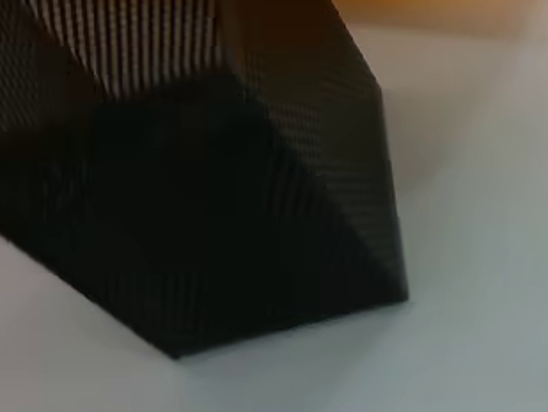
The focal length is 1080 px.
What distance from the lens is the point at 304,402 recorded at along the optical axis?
0.277m

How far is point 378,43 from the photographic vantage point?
0.323m

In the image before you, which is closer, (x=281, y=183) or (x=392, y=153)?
(x=281, y=183)

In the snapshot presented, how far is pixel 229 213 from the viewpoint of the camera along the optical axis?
0.235 metres

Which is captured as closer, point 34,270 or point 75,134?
point 75,134

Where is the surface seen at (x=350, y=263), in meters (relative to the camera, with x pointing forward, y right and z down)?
(0.258, 0.018, 0.014)

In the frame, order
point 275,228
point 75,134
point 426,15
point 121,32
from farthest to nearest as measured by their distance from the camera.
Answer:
point 426,15 → point 121,32 → point 275,228 → point 75,134

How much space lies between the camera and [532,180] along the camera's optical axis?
0.917ft

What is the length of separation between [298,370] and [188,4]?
0.320 ft

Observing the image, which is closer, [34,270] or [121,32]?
[121,32]

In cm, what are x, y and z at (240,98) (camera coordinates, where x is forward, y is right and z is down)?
(20.1, -0.6, -2.0)

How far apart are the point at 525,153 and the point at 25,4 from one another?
0.435 ft

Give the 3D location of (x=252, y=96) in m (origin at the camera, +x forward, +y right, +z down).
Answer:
(0.202, -0.004, -0.020)

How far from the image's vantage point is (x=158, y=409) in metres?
0.294

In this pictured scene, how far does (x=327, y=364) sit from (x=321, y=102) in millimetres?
73

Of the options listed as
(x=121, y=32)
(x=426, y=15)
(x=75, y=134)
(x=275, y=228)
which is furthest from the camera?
(x=426, y=15)

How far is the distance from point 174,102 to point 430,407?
0.108 meters

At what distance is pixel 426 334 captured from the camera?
27.1 centimetres

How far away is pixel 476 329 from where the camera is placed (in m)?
0.266

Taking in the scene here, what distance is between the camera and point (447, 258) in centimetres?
27.9

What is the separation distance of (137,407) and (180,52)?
0.098m

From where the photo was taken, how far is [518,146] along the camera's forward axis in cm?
28.6

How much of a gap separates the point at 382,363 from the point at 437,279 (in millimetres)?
26
